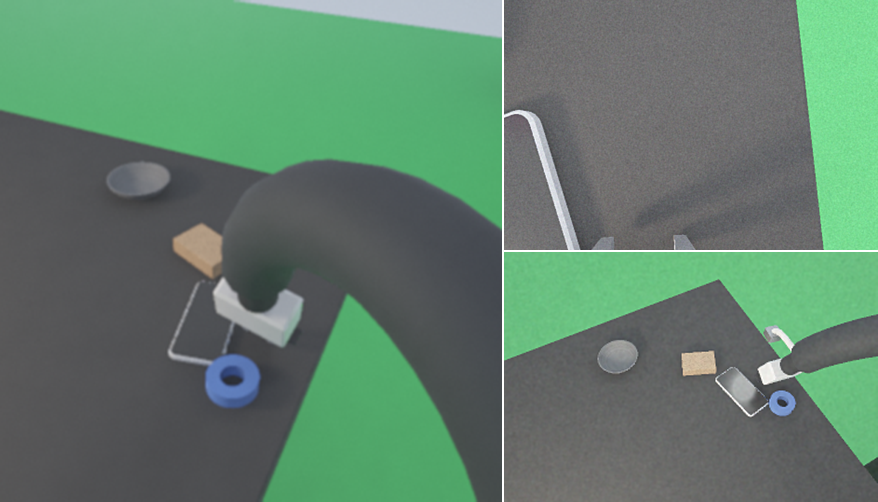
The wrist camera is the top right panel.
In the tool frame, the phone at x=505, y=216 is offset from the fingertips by 7 cm left, 1 cm up and 1 cm forward.
